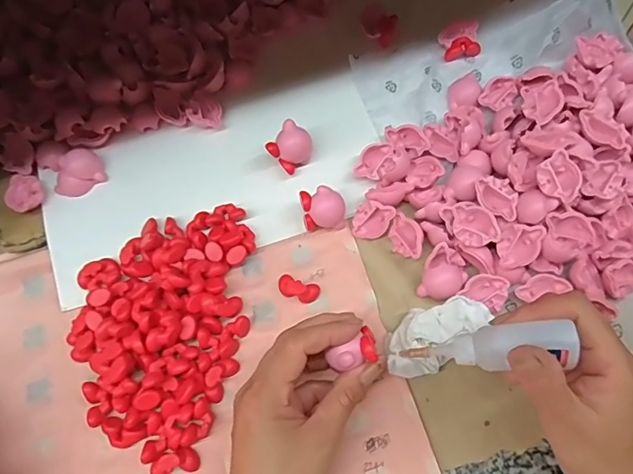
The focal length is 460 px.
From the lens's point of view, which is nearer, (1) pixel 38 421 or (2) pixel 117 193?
(1) pixel 38 421

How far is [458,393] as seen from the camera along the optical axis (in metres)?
0.317

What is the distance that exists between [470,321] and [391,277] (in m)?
0.067

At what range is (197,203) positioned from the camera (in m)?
0.394

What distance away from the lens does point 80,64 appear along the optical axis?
16.23 inches

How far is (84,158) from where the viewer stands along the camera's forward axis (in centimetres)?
38.0

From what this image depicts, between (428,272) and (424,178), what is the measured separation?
0.264ft

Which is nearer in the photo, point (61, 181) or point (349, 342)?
point (349, 342)

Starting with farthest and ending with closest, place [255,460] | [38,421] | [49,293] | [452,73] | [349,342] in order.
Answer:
[452,73], [49,293], [38,421], [349,342], [255,460]

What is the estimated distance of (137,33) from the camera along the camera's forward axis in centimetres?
43.0

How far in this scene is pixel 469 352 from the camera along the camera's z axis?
252 mm

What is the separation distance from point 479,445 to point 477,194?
0.173 m

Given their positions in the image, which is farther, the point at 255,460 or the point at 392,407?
the point at 392,407

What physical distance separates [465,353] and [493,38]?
29.7 centimetres

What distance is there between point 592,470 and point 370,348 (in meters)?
0.133

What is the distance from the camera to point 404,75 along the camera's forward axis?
40.8 cm

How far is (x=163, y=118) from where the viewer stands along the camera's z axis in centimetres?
40.0

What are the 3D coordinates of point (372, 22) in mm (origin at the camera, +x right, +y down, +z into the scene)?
(52, -197, 424)

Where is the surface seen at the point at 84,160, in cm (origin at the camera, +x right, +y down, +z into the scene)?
(-18.6, -6.1, 38.0)

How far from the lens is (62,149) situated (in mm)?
391

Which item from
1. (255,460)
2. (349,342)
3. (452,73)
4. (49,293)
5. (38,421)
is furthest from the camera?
(452,73)

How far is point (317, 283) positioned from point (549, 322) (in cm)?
17.0

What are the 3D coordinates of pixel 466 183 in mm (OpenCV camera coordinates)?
(112, -40, 344)
